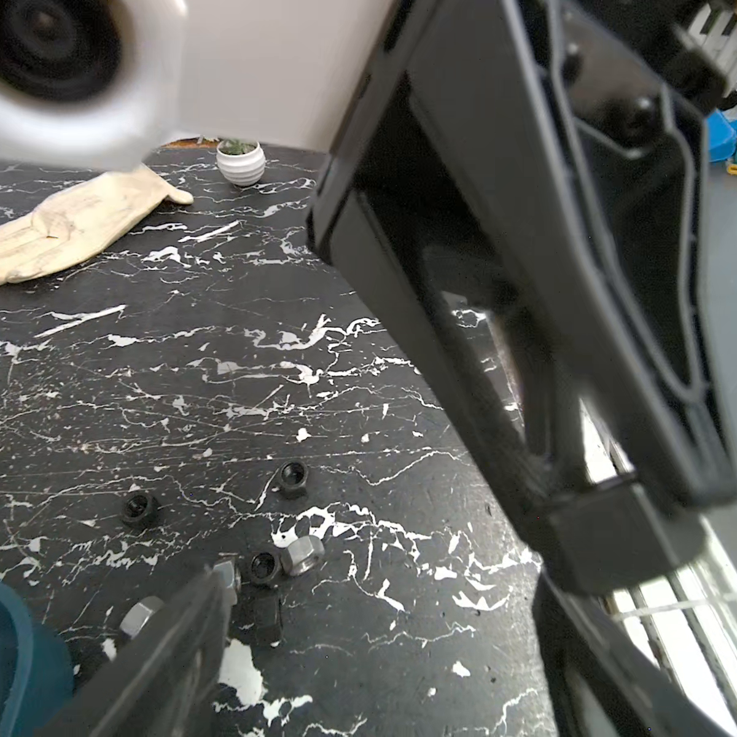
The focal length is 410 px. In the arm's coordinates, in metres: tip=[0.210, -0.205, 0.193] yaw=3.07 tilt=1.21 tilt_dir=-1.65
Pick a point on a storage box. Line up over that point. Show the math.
Storage box: pixel (24, 638)
Spot straight below the gripper: (379, 692)
Offset right in the picture ~ -0.163 m
Offset up in the picture ~ 0.012 m
Picture right, in the arm's axes = (cos(yaw), sin(yaw)) = (cos(3.07), sin(3.07)) = (-0.997, 0.072)
Picture up, in the arm's axes = (-sin(yaw), cos(yaw)) = (-0.072, -0.997)
Move = offset right * picture right + offset up * picture up = -0.163 * (-0.997, 0.072) + 0.012 * (-0.072, -0.997) = (0.162, -0.024) m
Goal = tip + move = (0.210, -0.205) + (0.162, -0.024) = (0.372, -0.229) m
Distance to move = sqrt(0.162**2 + (-0.024)**2) = 0.164 m
Lined up before moving (within 0.02 m)? 0.164 >= 0.02, so no
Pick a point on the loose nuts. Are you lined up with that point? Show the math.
Loose nuts: pixel (304, 556)
Spot straight below the gripper: (379, 692)
Offset right in the picture ~ -0.046 m
Offset up in the picture ~ 0.060 m
Picture right, in the arm's axes = (cos(yaw), sin(yaw)) = (cos(3.07), sin(3.07)) = (-0.997, 0.072)
Picture up, in the arm's axes = (-sin(yaw), cos(yaw)) = (-0.072, -0.997)
Move = offset right * picture right + offset up * picture up = -0.046 * (-0.997, 0.072) + 0.060 * (-0.072, -0.997) = (0.042, -0.063) m
Goal = tip + move = (0.210, -0.205) + (0.042, -0.063) = (0.252, -0.268) m
Distance to move = sqrt(0.042**2 + (-0.063)**2) = 0.076 m
Lined up (within 0.02 m)? 0.076 >= 0.02, so no
